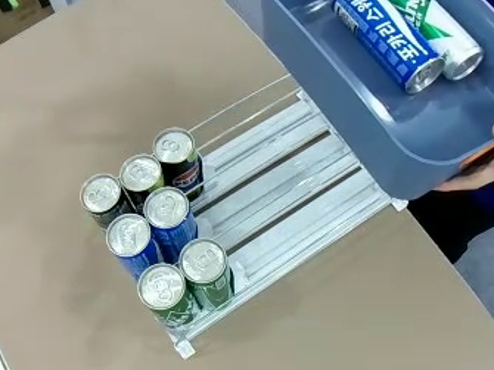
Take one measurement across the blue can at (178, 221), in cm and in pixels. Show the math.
Physical size: about 5.0 cm
Edge pixels: (152, 231), (194, 216)
Size in pixels = sqrt((194 - 152)^2 + (231 - 216)^2) = 45 px
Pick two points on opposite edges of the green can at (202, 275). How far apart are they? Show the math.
Physical size: about 4.6 cm
Edge pixels: (189, 282), (227, 263)
Size in pixels = sqrt((227 - 189)^2 + (282 - 263)^2) = 42 px
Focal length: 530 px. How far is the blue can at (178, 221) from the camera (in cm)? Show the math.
Depth = focal length * physical size / size in pixels = 530 * 5.0 / 45 = 58.9 cm
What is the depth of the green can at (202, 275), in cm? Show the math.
Depth = focal length * physical size / size in pixels = 530 * 4.6 / 42 = 58.0 cm
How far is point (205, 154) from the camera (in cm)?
77.1
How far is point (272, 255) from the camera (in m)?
0.72
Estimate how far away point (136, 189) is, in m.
0.61
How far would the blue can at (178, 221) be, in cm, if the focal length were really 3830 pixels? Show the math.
Depth = focal length * physical size / size in pixels = 3830 * 5.0 / 45 = 425.6 cm
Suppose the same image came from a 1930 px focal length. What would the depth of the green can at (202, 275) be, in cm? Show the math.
Depth = focal length * physical size / size in pixels = 1930 * 4.6 / 42 = 211.4 cm
